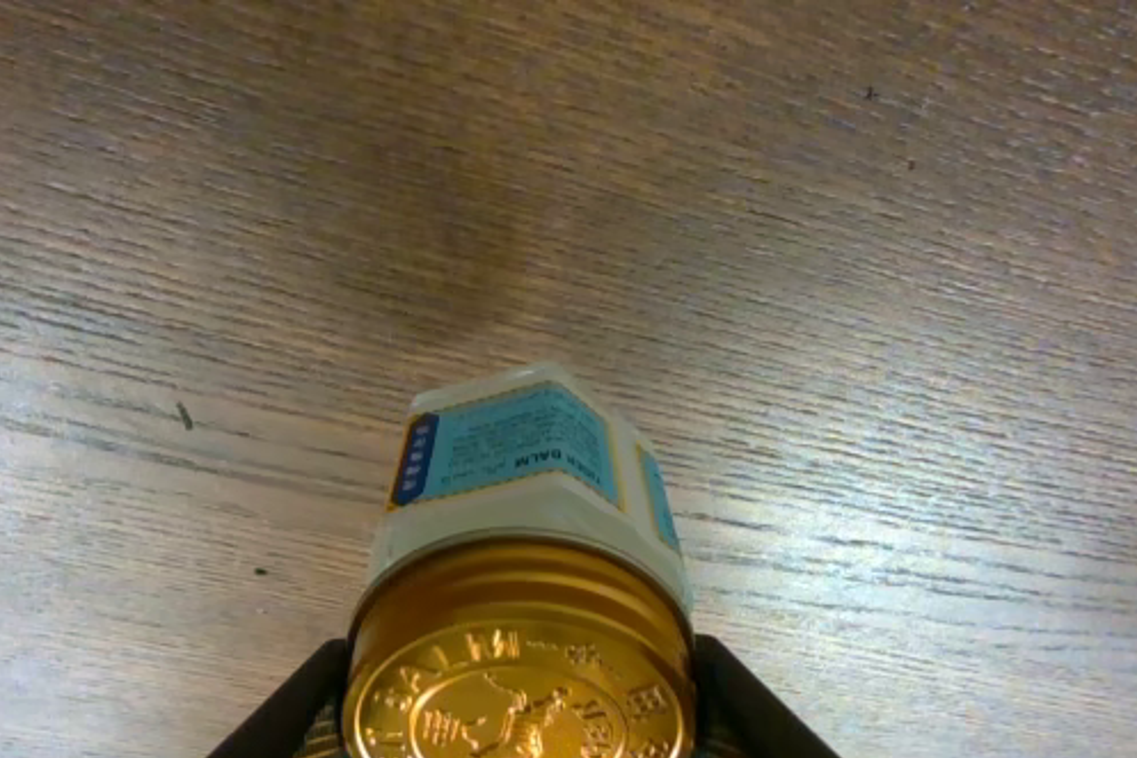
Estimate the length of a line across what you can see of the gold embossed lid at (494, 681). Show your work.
Real span ≈ 3.6 cm
Edge pixels: (351, 681), (689, 681)
Apparent span = 689 − 351 = 338 px
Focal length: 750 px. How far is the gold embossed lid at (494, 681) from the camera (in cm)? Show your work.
Depth = focal length × real span ÷ apparent span = 750 × 3.6 ÷ 338 = 8.0 cm
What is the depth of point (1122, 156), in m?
0.12
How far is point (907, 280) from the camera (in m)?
0.14
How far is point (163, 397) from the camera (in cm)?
14.7
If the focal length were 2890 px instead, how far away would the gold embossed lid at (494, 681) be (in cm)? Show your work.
Depth = focal length × real span ÷ apparent span = 2890 × 3.6 ÷ 338 = 30.8 cm
